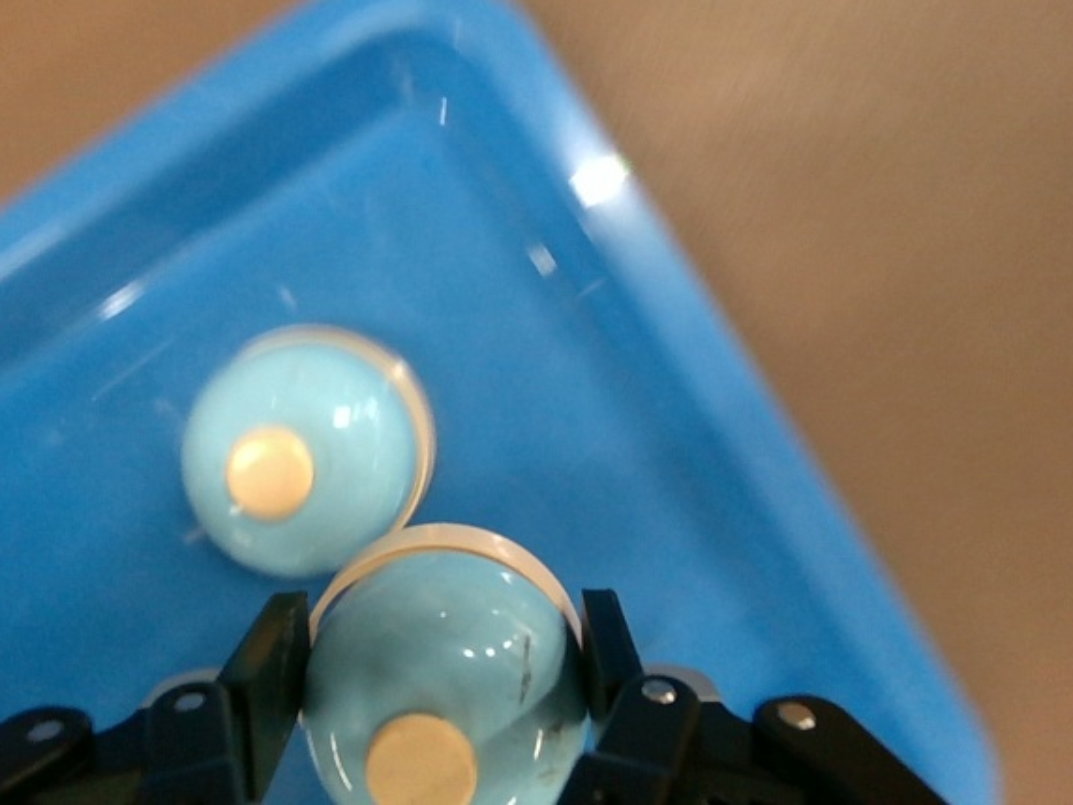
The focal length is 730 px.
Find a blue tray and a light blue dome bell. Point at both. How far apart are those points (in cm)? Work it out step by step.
Blue tray: at (392, 171), depth ≈ 20.3 cm
Light blue dome bell: at (308, 447), depth ≈ 16.5 cm
Difference in the image plane ≈ 7.4 cm
Depth difference = 20.3 - 16.5 = 3.8 cm
Distance = √(difference in the image plane² + depth difference²) = √(7.4² + 3.8²) = 8.3 cm
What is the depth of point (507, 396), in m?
0.203
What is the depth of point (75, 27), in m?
0.208
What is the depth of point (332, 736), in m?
0.137
